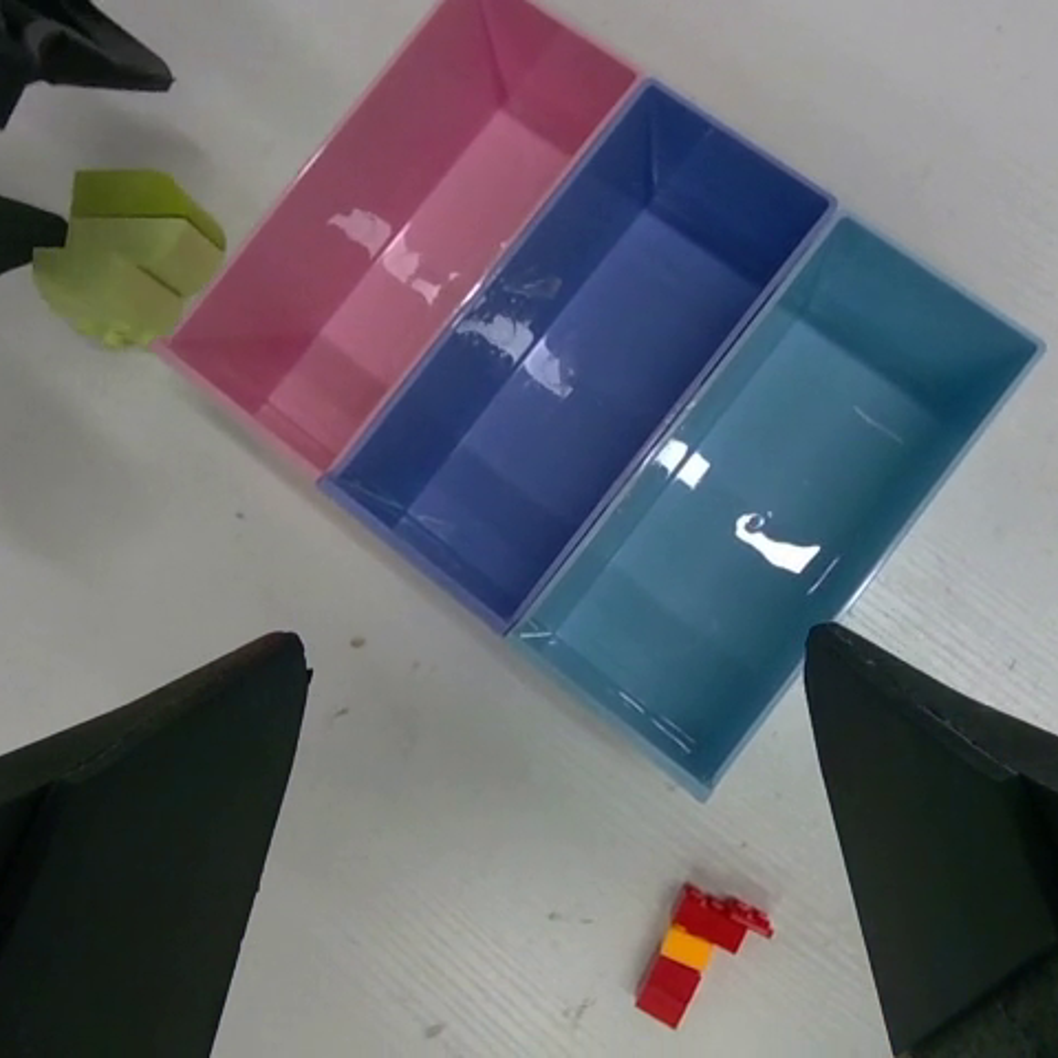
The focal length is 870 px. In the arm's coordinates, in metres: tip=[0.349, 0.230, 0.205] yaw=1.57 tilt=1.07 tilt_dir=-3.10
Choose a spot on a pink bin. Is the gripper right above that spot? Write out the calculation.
Pink bin: pixel (488, 104)
Spot straight below the gripper: (607, 676)
Offset right in the picture ≈ -0.042 m
Offset up in the picture ≈ 0.222 m
Picture right, in the arm's axes = (cos(yaw), sin(yaw)) = (cos(1.57), sin(1.57)) = (0.001, 1.000)
Picture up, in the arm's axes = (-sin(yaw), cos(yaw)) = (-1.000, 0.001)
Move = offset right · picture right + offset up · picture up = -0.042 · (0.001, 1.000) + 0.222 · (-1.000, 0.001) = (-0.222, -0.042) m
New position = tip + move = (0.349, 0.230) + (-0.222, -0.042) = (0.127, 0.188) m
Length of the move = √((-0.222)² + (-0.042)²) = 0.226 m
Lined up (within 0.02 m)? 0.226 ≥ 0.02, so no
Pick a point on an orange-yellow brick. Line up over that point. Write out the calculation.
Orange-yellow brick: pixel (684, 948)
Spot straight below the gripper: (607, 676)
Offset right in the picture ≈ 0.025 m
Offset up in the picture ≈ -0.093 m
Picture right, in the arm's axes = (cos(yaw), sin(yaw)) = (cos(1.57), sin(1.57)) = (0.001, 1.000)
Picture up, in the arm's axes = (-sin(yaw), cos(yaw)) = (-1.000, 0.001)
Move = offset right · picture right + offset up · picture up = 0.025 · (0.001, 1.000) + (-0.093) · (-1.000, 0.001) = (0.093, 0.025) m
New position = tip + move = (0.349, 0.230) + (0.093, 0.025) = (0.442, 0.255) m
Length of the move = √(0.093² + 0.025²) = 0.096 m
Lined up before the move (within 0.02 m)? 0.096 ≥ 0.02, so no
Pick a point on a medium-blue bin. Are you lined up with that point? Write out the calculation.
Medium-blue bin: pixel (488, 463)
Spot straight below the gripper: (607, 676)
Offset right in the picture ≈ -0.044 m
Offset up in the picture ≈ 0.081 m
Picture right, in the arm's axes = (cos(yaw), sin(yaw)) = (cos(1.57), sin(1.57)) = (0.001, 1.000)
Picture up, in the arm's axes = (-sin(yaw), cos(yaw)) = (-1.000, 0.001)
Move = offset right · picture right + offset up · picture up = -0.044 · (0.001, 1.000) + 0.081 · (-1.000, 0.001) = (-0.081, -0.044) m
New position = tip + move = (0.349, 0.230) + (-0.081, -0.044) = (0.268, 0.186) m
Length of the move = √((-0.081)² + (-0.044)²) = 0.092 m
Lined up (within 0.02 m)? 0.092 ≥ 0.02, so no
